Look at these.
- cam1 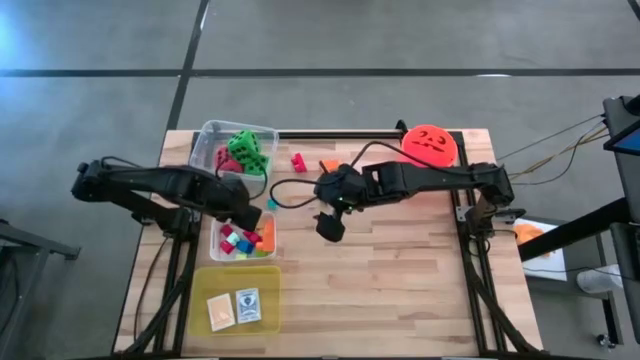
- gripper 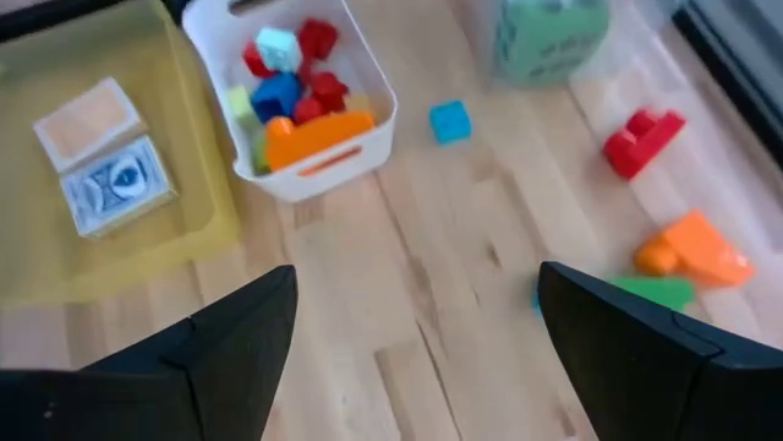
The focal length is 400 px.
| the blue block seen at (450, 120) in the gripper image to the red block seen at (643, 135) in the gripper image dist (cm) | 17.2 |
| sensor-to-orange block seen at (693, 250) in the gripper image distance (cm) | 31.5 |
